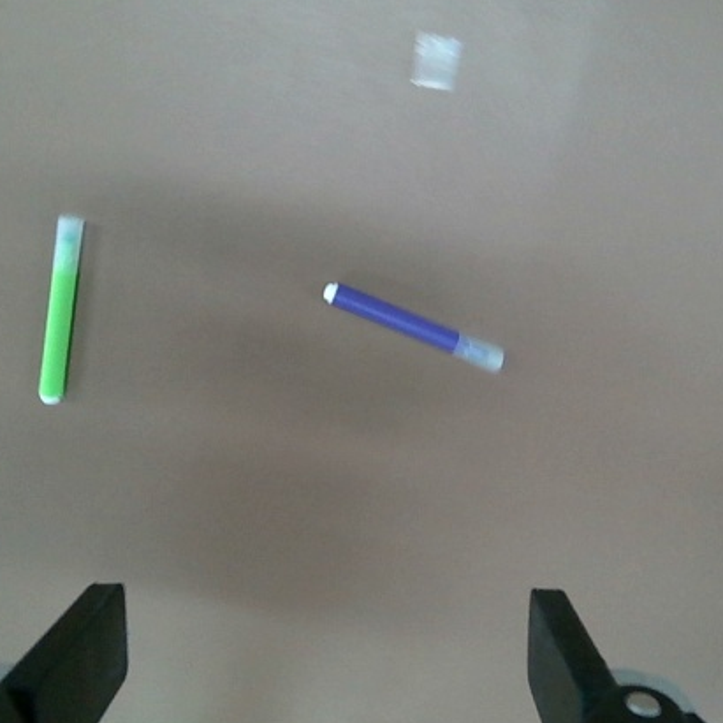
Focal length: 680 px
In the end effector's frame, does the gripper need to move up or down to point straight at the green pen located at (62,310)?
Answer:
up
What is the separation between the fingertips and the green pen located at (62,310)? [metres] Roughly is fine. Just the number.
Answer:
0.37
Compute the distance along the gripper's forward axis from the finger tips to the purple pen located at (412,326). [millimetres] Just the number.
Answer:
314
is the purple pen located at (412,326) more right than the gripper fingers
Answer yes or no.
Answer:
yes
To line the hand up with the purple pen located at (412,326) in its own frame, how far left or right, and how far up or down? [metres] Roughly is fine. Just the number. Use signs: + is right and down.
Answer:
0.04, -0.05
